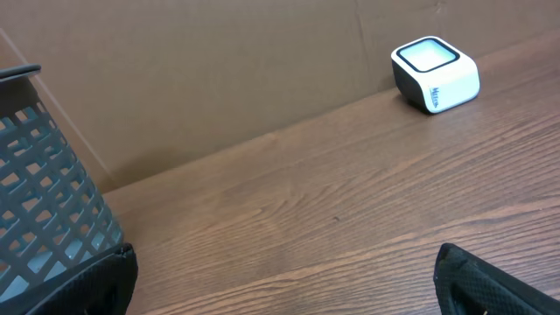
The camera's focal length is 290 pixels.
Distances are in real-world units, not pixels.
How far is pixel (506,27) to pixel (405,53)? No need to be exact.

~24cm

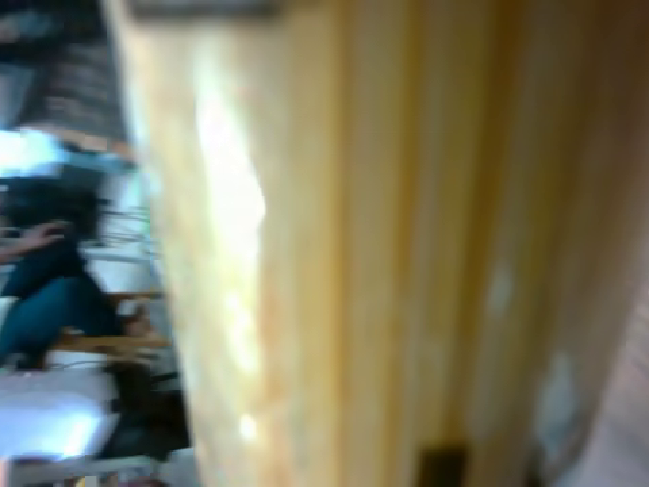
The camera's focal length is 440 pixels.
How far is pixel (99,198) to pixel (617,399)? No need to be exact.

~302cm

